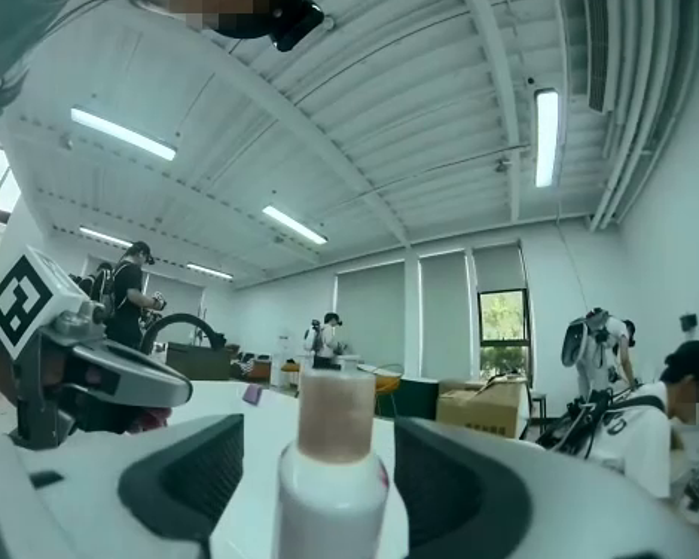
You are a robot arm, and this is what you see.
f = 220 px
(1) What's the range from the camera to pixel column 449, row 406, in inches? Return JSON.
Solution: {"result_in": 69}
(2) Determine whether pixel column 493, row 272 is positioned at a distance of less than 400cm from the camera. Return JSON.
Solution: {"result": true}
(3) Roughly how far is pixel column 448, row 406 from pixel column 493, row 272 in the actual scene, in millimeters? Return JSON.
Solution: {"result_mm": 2222}
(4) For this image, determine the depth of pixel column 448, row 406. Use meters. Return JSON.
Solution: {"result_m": 1.76}
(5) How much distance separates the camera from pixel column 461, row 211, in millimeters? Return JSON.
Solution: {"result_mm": 3072}
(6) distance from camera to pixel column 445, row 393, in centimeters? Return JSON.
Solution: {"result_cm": 205}
